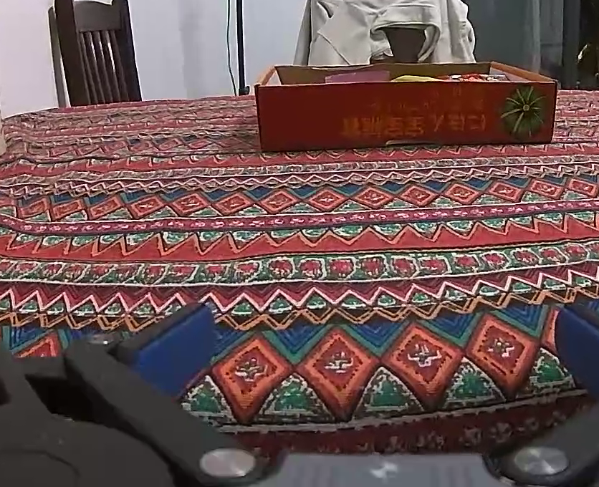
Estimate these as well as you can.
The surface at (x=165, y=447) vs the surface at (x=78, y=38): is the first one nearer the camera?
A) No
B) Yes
B)
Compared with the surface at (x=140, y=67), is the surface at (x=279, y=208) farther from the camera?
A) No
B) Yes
A)
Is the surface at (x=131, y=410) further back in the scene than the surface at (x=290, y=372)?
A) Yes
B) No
B)
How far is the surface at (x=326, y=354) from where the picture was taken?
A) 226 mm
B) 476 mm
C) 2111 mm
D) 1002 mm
A)
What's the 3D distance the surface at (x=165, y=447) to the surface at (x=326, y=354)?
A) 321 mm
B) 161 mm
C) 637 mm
B)
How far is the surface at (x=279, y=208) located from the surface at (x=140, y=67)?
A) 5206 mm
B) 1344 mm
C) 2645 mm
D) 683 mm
B)
